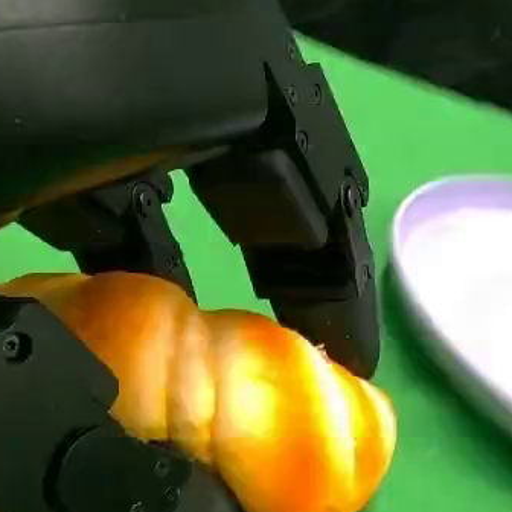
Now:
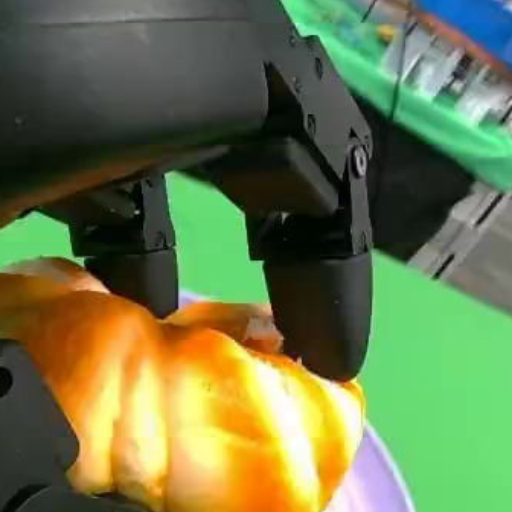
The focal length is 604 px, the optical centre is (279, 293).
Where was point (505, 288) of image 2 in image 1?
out of view
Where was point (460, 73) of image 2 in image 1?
out of view
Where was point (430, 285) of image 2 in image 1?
out of view
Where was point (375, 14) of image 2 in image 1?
out of view
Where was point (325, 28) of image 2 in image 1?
out of view
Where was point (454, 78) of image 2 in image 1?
out of view
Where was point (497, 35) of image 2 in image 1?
out of view
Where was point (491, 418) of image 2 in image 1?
out of view
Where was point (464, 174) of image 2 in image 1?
out of view
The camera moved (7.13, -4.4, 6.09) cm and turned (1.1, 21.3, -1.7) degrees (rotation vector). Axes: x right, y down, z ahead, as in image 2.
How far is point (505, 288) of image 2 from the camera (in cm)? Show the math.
Match in image 1: out of view, so can't triangulate
Depth ≈ 285.6 cm
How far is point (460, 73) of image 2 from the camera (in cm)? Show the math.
Match in image 1: out of view, so can't triangulate
Depth ≈ 94.9 cm
